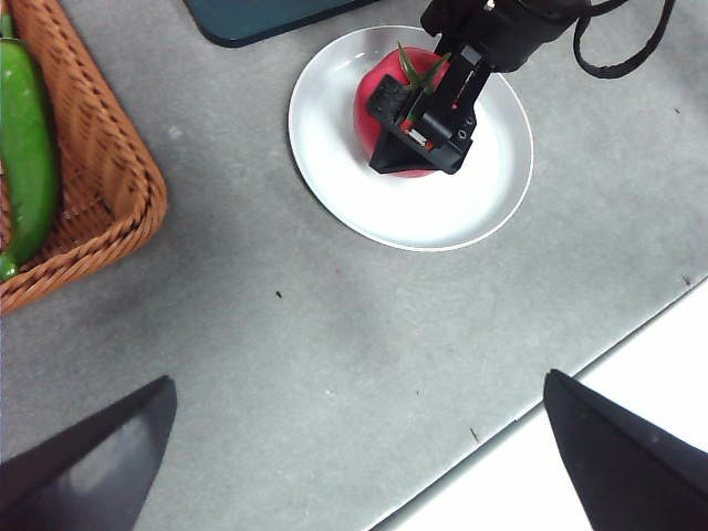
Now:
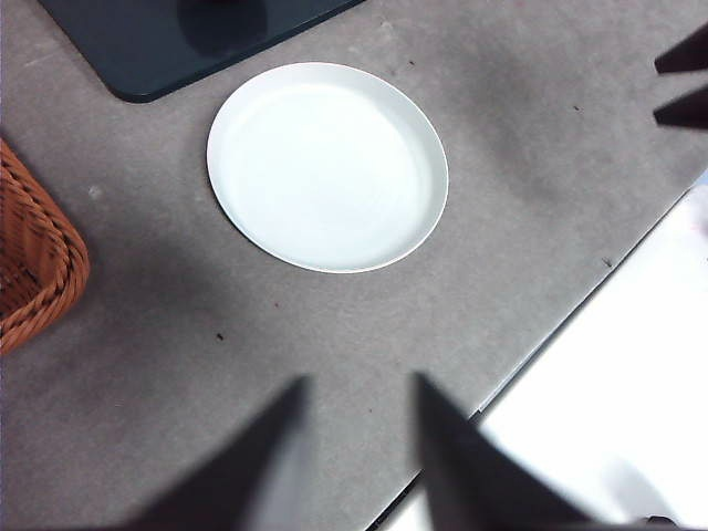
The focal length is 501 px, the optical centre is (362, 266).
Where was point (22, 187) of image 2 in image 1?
[110, 117]
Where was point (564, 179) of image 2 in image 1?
[654, 185]
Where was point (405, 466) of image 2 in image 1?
[445, 453]
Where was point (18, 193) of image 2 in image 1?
[105, 121]
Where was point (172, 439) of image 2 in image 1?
[220, 388]
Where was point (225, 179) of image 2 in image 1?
[303, 137]
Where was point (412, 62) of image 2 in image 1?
hidden
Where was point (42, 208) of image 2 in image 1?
[127, 140]
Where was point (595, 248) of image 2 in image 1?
[676, 263]
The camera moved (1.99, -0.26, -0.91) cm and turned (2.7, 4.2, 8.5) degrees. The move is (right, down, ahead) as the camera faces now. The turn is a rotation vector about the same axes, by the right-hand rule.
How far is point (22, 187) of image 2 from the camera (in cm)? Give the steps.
Same point in image 1: (110, 117)
Lens distortion: small
Without the rotation = (110, 117) rotated by (-2.7, -4.2, -8.5) degrees = (47, 179)
Disparity in x = 47 − 22 = 25 px
Pixels from centre = 47 − 362 = -315 px
Depth = (focal length × move right − pixels from centre × move ahead) / disparity = (501 × 1.99 − (-315) × (-0.91)) / 25 = (996.99 − 286.65) / 25 = 710.34 / 25 = 28.4 cm
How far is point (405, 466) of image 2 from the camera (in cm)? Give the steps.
Same point in image 1: (445, 453)
Lens distortion: small
Without the rotation = (445, 453) rotated by (-2.7, -4.2, -8.5) degrees = (437, 466)
Disparity in x = 437 − 405 = 32 px
Pixels from centre = 437 − 362 = 75 px
Depth = (focal length × move right − pixels from centre × move ahead) / disparity = (501 × 1.99 − 75 × (-0.91)) / 32 = (996.99 − (-68.25)) / 32 = 1065.24 / 32 = 33.3 cm
